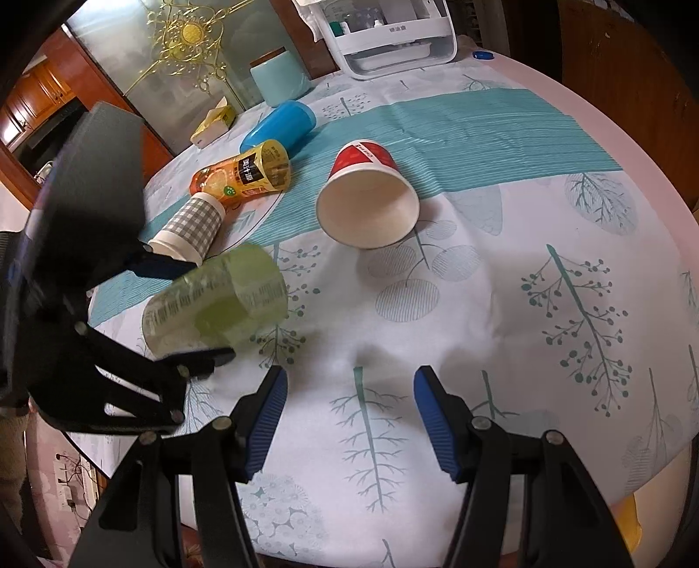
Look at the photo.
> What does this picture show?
Black grippers reach over a table with a plant-patterned cloth, where several cups and containers lie on their sides and a white rack stands at the back.
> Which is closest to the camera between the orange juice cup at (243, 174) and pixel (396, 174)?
pixel (396, 174)
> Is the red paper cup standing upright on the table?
No, it's lying on its side.
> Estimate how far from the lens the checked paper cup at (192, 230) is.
roughly 9.5 inches
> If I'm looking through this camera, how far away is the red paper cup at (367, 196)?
roughly 7.3 inches
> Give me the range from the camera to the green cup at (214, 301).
roughly 5.7 inches
